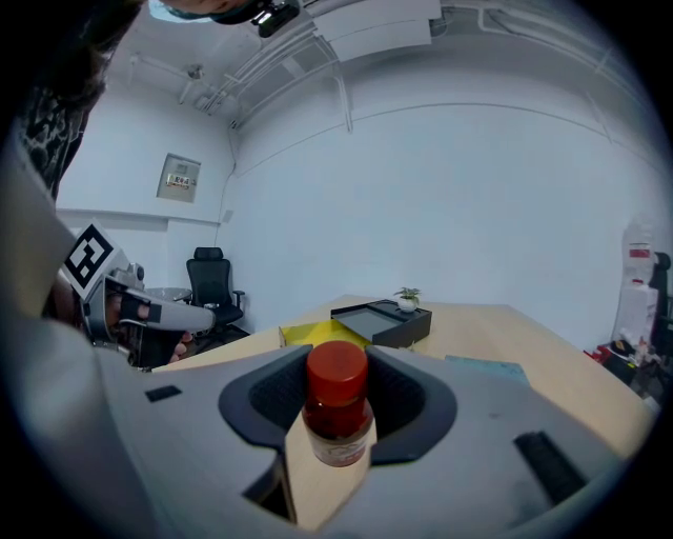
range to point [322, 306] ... 81.2 cm.
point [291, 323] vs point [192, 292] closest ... Point [291, 323].
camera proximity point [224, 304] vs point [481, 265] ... Point [481, 265].
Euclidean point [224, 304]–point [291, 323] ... 164.8 cm.
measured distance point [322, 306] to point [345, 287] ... 34.9 cm.
